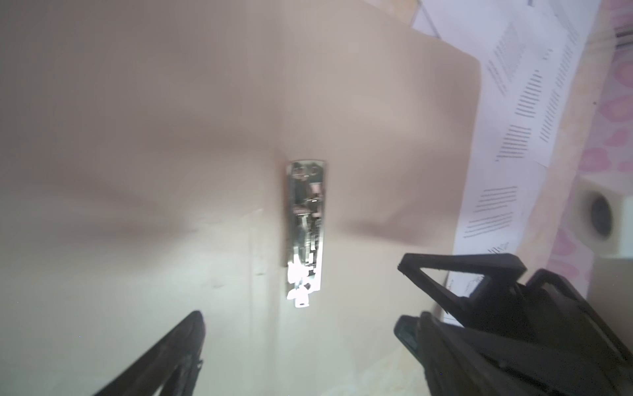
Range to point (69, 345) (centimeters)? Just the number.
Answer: 11.3
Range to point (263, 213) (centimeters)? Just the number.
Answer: 15.0
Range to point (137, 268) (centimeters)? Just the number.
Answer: 12.2
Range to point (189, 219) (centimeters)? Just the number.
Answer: 13.0
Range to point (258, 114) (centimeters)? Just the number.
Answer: 13.7
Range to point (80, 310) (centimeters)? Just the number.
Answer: 11.3
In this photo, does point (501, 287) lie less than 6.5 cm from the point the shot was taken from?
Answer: nope
